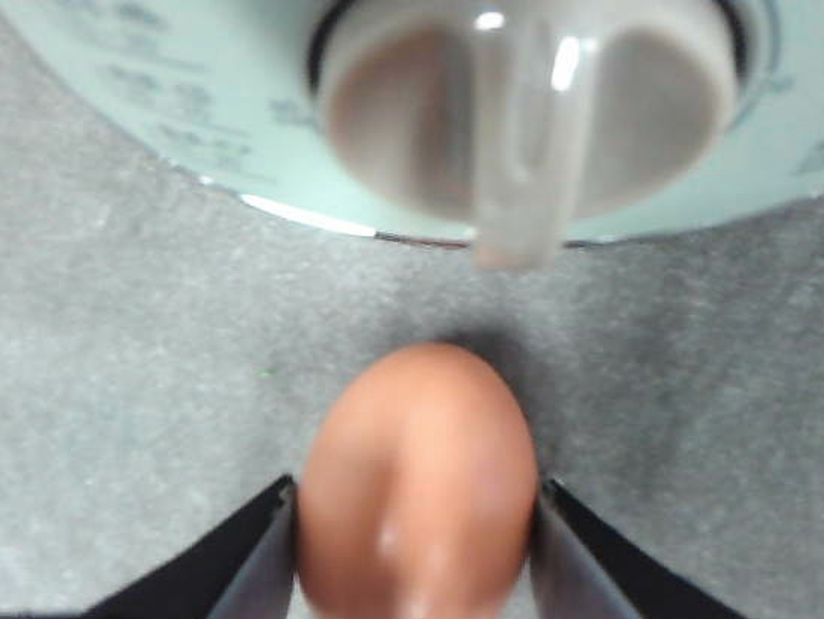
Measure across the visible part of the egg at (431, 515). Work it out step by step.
Physical size: about 3.9 cm
Endpoints: (305, 473), (527, 547)
Size in the image = sqrt((527 - 305)^2 + (547 - 473)^2) = 234 px
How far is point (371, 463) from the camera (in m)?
0.11
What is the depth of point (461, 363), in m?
0.12
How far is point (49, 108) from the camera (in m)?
0.17
